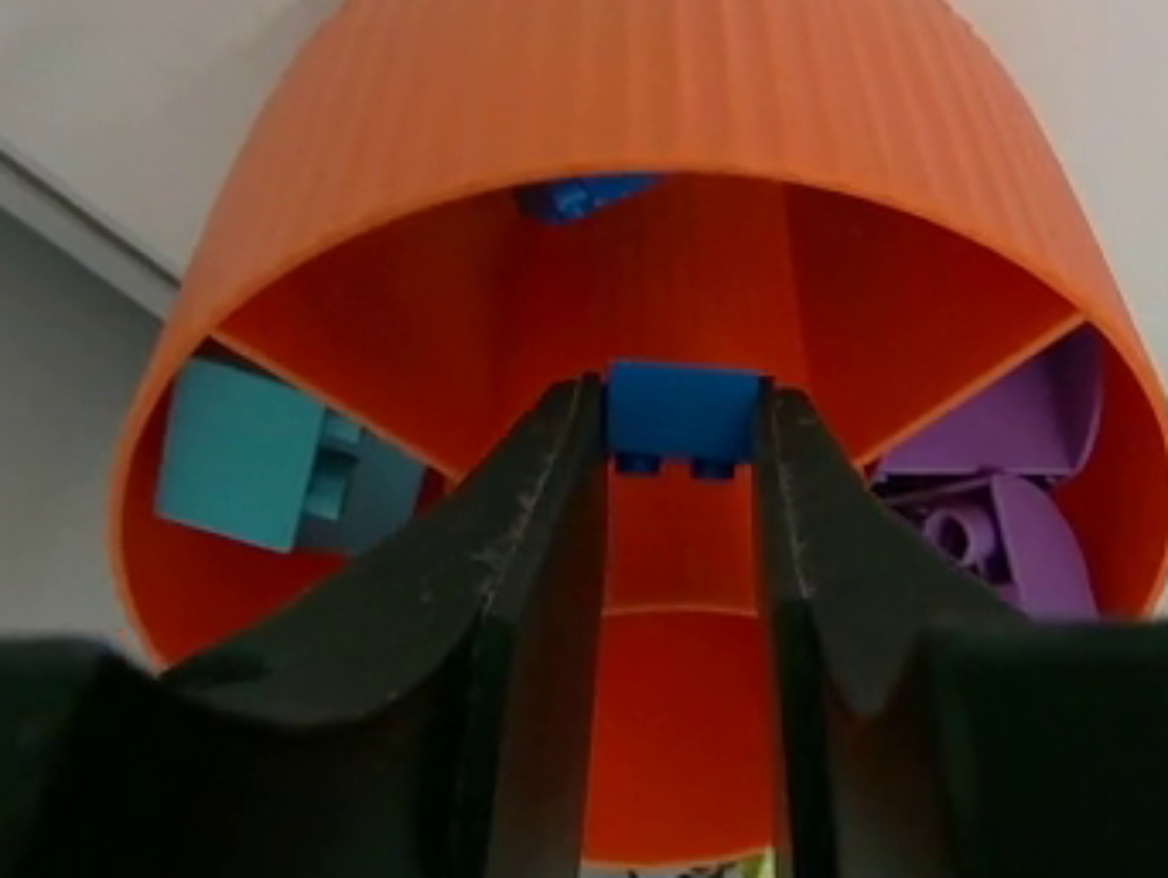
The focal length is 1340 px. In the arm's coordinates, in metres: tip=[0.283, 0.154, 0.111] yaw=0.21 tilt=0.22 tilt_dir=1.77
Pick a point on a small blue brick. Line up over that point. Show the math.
Small blue brick: pixel (681, 415)
Going straight down, the gripper lands at: (679, 414)
Offset right in the picture ≈ 0.001 m
Offset up in the picture ≈ 0.004 m
Picture right, in the arm's axes = (cos(yaw), sin(yaw)) = (cos(0.21), sin(0.21)) = (0.978, 0.208)
Picture up, in the arm's axes = (-sin(yaw), cos(yaw)) = (-0.208, 0.978)
Move = offset right × picture right + offset up × picture up = 0.001 × (0.978, 0.208) + 0.004 × (-0.208, 0.978) = (0.000, 0.004) m
Goal = tip + move = (0.283, 0.154) + (0.000, 0.004) = (0.283, 0.158) m
Length of the move = √(0.000² + 0.004²) = 0.004 m
Lined up before the move (within 0.02 m)? 0.004 < 0.02, so yes
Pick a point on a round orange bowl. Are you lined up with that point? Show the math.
Round orange bowl: pixel (660, 76)
Going straight down, the gripper lands at: (679, 414)
Offset right in the picture ≈ -0.001 m
Offset up in the picture ≈ 0.028 m
Picture right, in the arm's axes = (cos(yaw), sin(yaw)) = (cos(0.21), sin(0.21)) = (0.978, 0.208)
Picture up, in the arm's axes = (-sin(yaw), cos(yaw)) = (-0.208, 0.978)
Move = offset right × picture right + offset up × picture up = -0.001 × (0.978, 0.208) + 0.028 × (-0.208, 0.978) = (-0.007, 0.027) m
Goal = tip + move = (0.283, 0.154) + (-0.007, 0.027) = (0.276, 0.181) m
Length of the move = √((-0.007)² + 0.027²) = 0.028 m
Lined up (within 0.02 m)? 0.028 ≥ 0.02, so no
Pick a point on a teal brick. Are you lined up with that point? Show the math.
Teal brick: pixel (264, 459)
Going straight down, the gripper lands at: (679, 414)
Offset right in the picture ≈ -0.054 m
Offset up in the picture ≈ -0.019 m
Picture right, in the arm's axes = (cos(yaw), sin(yaw)) = (cos(0.21), sin(0.21)) = (0.978, 0.208)
Picture up, in the arm's axes = (-sin(yaw), cos(yaw)) = (-0.208, 0.978)
Move = offset right × picture right + offset up × picture up = -0.054 × (0.978, 0.208) + (-0.019) × (-0.208, 0.978) = (-0.049, -0.030) m
Goal = tip + move = (0.283, 0.154) + (-0.049, -0.030) = (0.234, 0.124) m
Length of the move = √((-0.049)² + (-0.030)²) = 0.057 m
Lined up (within 0.02 m)? 0.057 ≥ 0.02, so no
